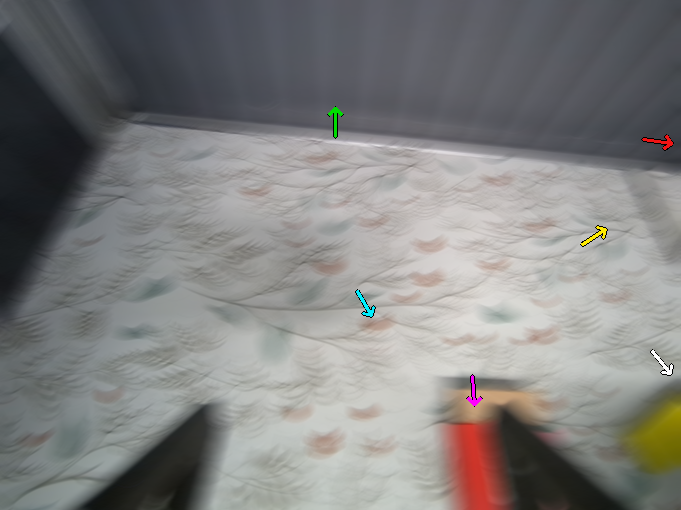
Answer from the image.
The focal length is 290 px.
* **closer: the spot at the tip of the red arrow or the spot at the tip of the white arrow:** The spot at the tip of the white arrow
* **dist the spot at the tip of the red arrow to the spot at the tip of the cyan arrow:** 0.549 meters
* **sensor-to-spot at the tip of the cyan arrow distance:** 0.286 meters
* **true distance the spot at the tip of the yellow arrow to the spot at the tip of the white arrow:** 0.162 meters
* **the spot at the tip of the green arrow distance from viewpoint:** 0.407 meters
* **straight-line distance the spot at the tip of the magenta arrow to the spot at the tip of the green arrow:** 0.377 meters
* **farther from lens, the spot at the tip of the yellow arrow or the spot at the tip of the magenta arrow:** The spot at the tip of the yellow arrow
